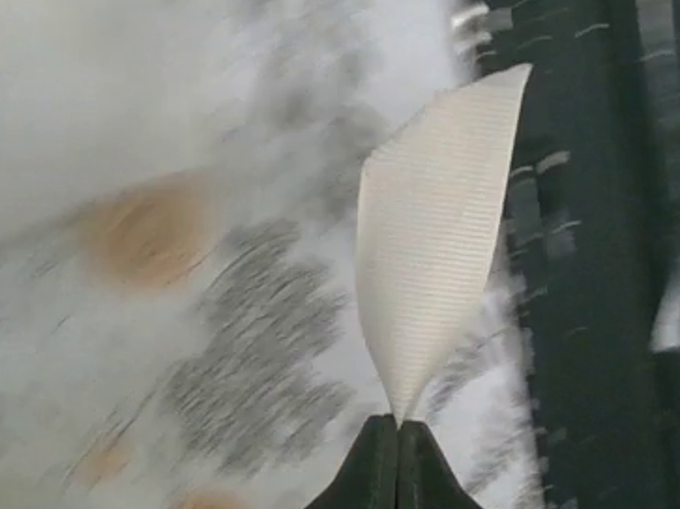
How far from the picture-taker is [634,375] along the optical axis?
266 mm

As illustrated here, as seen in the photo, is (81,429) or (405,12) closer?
(405,12)

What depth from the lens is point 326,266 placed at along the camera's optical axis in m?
0.259

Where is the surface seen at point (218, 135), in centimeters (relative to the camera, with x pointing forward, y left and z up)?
(25.2, 3.6, 3.5)

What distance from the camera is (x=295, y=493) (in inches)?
10.72

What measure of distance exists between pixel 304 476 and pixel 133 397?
62 mm

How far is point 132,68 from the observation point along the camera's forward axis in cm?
24.8

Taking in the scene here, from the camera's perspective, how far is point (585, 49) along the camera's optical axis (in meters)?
0.248

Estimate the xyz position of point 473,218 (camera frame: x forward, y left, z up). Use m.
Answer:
(0.148, -0.025, 0.006)

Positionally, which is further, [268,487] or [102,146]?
[268,487]

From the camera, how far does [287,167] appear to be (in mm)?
254

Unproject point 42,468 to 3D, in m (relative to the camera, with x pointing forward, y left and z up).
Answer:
(0.269, 0.097, -0.071)

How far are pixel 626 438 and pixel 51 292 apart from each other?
19.7 centimetres

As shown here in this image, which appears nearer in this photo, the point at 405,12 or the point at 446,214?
the point at 446,214

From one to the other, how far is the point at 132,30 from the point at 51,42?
0.023m

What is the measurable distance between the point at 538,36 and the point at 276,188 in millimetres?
92

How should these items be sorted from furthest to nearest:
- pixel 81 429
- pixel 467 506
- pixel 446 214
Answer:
pixel 81 429 > pixel 446 214 > pixel 467 506

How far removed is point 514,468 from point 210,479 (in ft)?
0.342

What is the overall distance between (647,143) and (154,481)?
19.6 cm

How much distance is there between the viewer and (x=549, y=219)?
0.257 metres

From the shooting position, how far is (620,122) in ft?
0.825

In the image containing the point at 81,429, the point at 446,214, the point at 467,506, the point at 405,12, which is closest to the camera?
the point at 467,506

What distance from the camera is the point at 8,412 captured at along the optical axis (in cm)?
26.5
